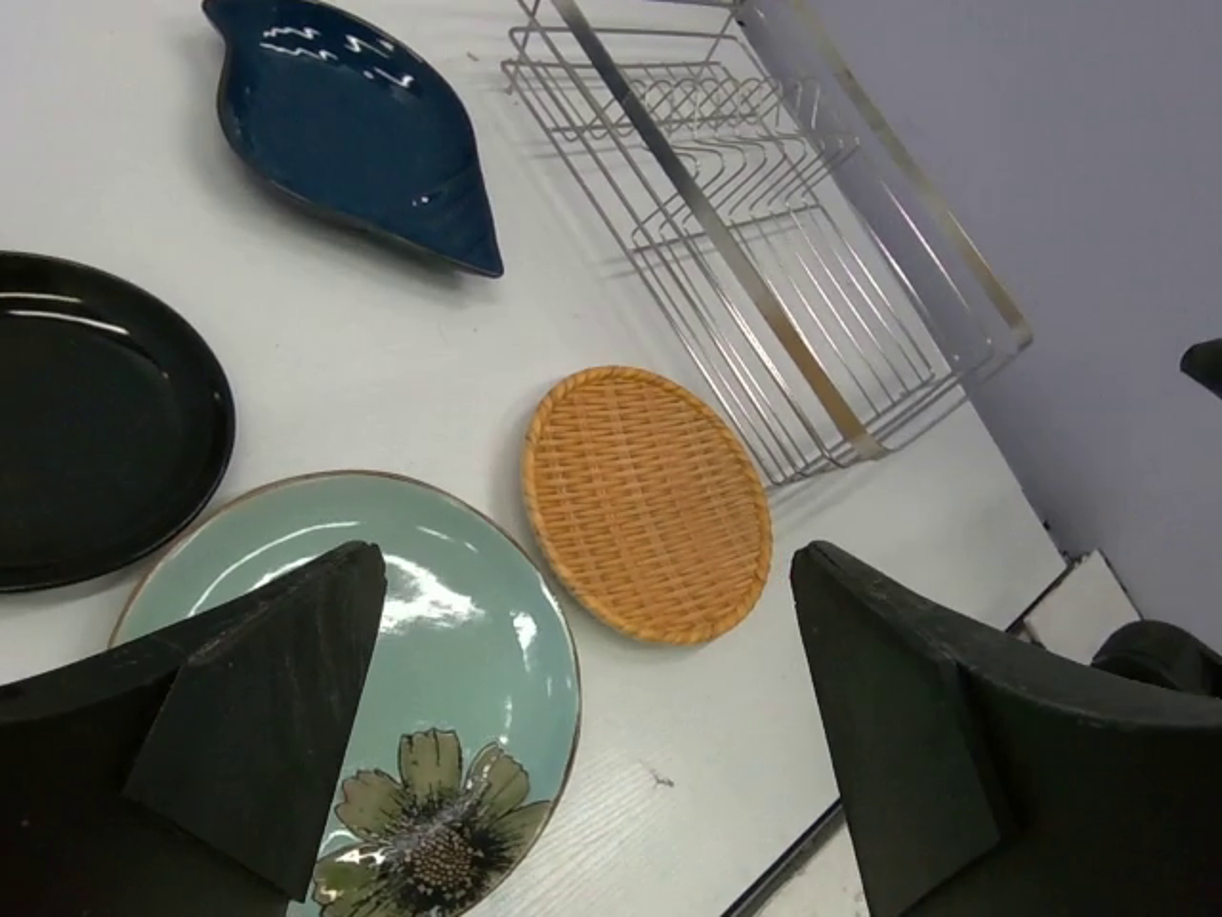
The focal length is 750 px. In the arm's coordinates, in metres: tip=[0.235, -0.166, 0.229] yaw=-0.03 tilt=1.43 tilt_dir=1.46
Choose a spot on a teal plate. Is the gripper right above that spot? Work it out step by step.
Teal plate: pixel (464, 734)
Spot straight below the gripper: (332, 729)
Gap right in the picture ≈ 0.058 m
Gap up in the picture ≈ 0.003 m
Picture right, in the arm's axes = (cos(yaw), sin(yaw)) = (cos(-0.03), sin(-0.03)) = (1.000, -0.030)
Picture up, in the arm's axes = (-sin(yaw), cos(yaw)) = (0.030, 1.000)
Move = gap right * picture right + gap up * picture up = 0.058 * (1.000, -0.030) + 0.003 * (0.030, 1.000) = (0.058, 0.001) m
Target = tip + move = (0.235, -0.166) + (0.058, 0.001) = (0.293, -0.165) m
Length of the move = sqrt(0.058^2 + 0.001^2) = 0.058 m
Lined up (within 0.02 m)? 0.058 >= 0.02, so no
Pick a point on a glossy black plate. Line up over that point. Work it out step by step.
Glossy black plate: pixel (117, 402)
Spot straight below the gripper: (332, 729)
Gap right in the picture ≈ -0.116 m
Gap up in the picture ≈ 0.123 m
Picture right, in the arm's axes = (cos(yaw), sin(yaw)) = (cos(-0.03), sin(-0.03)) = (1.000, -0.030)
Picture up, in the arm's axes = (-sin(yaw), cos(yaw)) = (0.030, 1.000)
Move = gap right * picture right + gap up * picture up = -0.116 * (1.000, -0.030) + 0.123 * (0.030, 1.000) = (-0.112, 0.126) m
Target = tip + move = (0.235, -0.166) + (-0.112, 0.126) = (0.123, -0.040) m
Length of the move = sqrt((-0.112)^2 + 0.126^2) = 0.169 m
Lined up before moving (within 0.02 m)? 0.169 >= 0.02, so no
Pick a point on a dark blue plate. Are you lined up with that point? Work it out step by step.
Dark blue plate: pixel (329, 106)
Spot straight below the gripper: (332, 729)
Gap right in the picture ≈ -0.070 m
Gap up in the picture ≈ 0.354 m
Picture right, in the arm's axes = (cos(yaw), sin(yaw)) = (cos(-0.03), sin(-0.03)) = (1.000, -0.030)
Picture up, in the arm's axes = (-sin(yaw), cos(yaw)) = (0.030, 1.000)
Move = gap right * picture right + gap up * picture up = -0.070 * (1.000, -0.030) + 0.354 * (0.030, 1.000) = (-0.059, 0.356) m
Target = tip + move = (0.235, -0.166) + (-0.059, 0.356) = (0.176, 0.190) m
Length of the move = sqrt((-0.059)^2 + 0.356^2) = 0.361 m
Lined up (within 0.02 m)? 0.361 >= 0.02, so no
